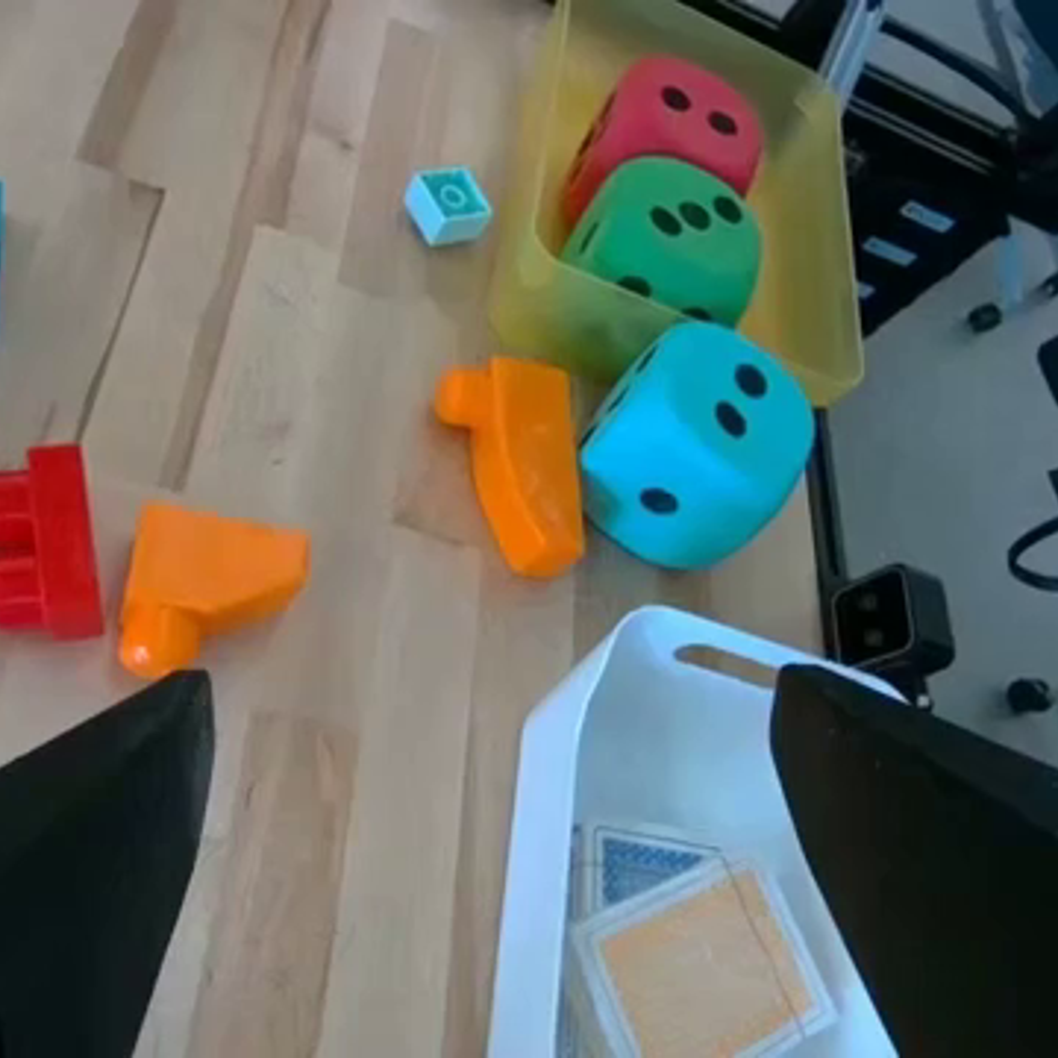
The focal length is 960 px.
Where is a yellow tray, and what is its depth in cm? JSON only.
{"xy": [571, 321], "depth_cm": 45.1}
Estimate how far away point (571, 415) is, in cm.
47.0
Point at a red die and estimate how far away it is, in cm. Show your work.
Position in the image: (677, 116)
Edge pixels: (580, 148), (754, 115)
Size in pixels = sqrt((754 - 580)^2 + (148 - 115)^2) = 177 px
Actual size: about 9.7 cm
Distance = focal length * actual size / size in pixels = 960 * 9.7 / 177 = 52.6 cm
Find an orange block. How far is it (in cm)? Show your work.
Position in the image: (501, 398)
Edge pixels: (497, 359), (523, 575)
Size in pixels = sqrt((523 - 497)^2 + (575 - 359)^2) = 218 px
Actual size: about 9.9 cm
Distance = focal length * actual size / size in pixels = 960 * 9.9 / 218 = 43.6 cm
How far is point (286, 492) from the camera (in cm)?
40.0
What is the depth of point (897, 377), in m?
2.048
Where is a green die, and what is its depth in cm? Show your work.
Position in the image: (662, 239)
Edge pixels: (595, 199), (756, 270)
Size in pixels = sqrt((756 - 595)^2 + (270 - 199)^2) = 176 px
Actual size: about 8.2 cm
Distance = focal length * actual size / size in pixels = 960 * 8.2 / 176 = 44.7 cm
